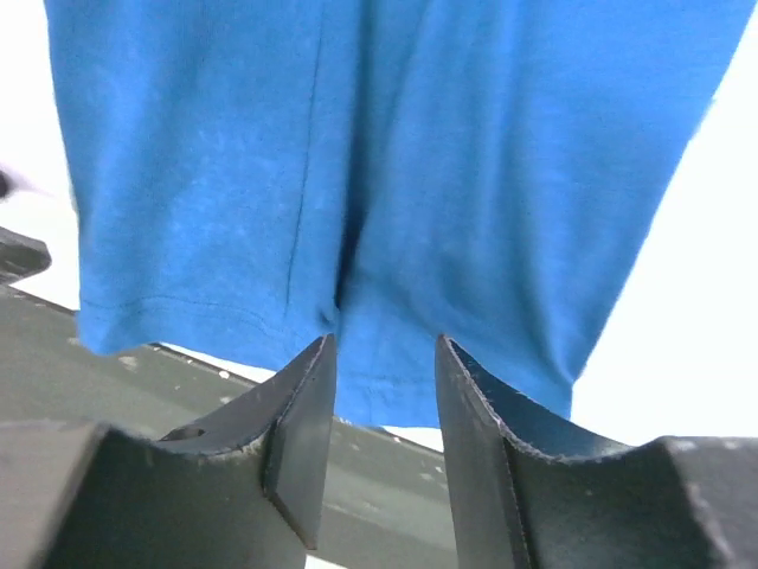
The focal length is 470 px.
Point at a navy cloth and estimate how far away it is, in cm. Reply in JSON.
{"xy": [387, 174], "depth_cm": 16.1}
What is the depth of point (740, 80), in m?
0.14
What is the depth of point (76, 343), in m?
0.23
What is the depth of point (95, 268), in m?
0.19
